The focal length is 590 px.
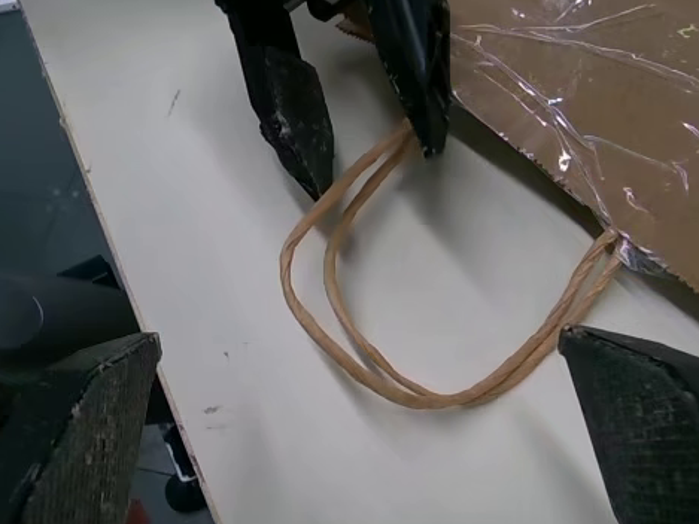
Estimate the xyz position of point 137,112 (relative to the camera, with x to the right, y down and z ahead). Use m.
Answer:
(-0.090, -0.064, 0.248)

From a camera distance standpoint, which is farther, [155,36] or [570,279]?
[155,36]

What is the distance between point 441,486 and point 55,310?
11.41 inches

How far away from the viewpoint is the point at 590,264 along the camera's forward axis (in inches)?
7.56

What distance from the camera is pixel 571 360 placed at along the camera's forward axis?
0.102m

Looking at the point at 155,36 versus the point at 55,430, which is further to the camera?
the point at 155,36

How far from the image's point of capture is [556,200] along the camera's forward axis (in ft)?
0.694

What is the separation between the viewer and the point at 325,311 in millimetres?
196

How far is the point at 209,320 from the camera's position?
197mm

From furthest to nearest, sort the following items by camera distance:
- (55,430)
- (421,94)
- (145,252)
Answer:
(145,252), (421,94), (55,430)

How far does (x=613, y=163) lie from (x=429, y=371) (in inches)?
3.48

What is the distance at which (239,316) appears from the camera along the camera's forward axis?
0.645ft

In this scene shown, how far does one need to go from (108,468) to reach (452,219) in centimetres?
15.7

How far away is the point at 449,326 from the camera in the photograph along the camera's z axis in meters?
0.191

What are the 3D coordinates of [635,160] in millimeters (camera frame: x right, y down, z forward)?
(89, -32, 193)

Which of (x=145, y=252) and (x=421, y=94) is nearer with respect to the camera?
(x=421, y=94)

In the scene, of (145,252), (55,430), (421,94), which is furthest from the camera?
(145,252)

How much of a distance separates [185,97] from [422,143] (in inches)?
5.01

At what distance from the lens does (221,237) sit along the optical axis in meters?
0.213

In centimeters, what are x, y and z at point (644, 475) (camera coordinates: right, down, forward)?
(3.9, 2.9, 8.0)

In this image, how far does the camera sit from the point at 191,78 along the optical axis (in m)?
0.254

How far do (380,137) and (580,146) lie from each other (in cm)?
7.0

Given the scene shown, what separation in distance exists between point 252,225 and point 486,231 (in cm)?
8.3
